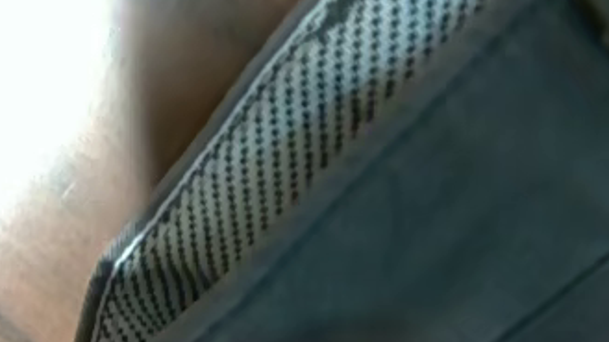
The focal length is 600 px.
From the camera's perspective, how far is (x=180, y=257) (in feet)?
0.283

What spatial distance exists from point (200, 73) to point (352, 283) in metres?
0.035

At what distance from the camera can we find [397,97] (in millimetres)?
78

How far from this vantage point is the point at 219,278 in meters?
0.086

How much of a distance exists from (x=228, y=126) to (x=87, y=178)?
2.1cm

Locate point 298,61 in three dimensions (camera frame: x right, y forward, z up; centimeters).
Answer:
(-0.1, 7.6, 1.4)

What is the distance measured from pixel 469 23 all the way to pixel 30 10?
0.171ft

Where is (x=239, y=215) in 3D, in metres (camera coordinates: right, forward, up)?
(-0.009, 0.085, -0.006)

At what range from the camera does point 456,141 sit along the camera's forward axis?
7.8 centimetres

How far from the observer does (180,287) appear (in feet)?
0.284

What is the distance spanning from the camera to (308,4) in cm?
7.3

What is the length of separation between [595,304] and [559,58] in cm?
4.0

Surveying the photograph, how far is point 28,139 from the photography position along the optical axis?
81mm

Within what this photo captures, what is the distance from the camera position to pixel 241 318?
0.279 feet

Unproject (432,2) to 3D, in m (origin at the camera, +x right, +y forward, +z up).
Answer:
(0.015, 0.073, 0.020)

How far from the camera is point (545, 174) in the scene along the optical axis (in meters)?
0.079
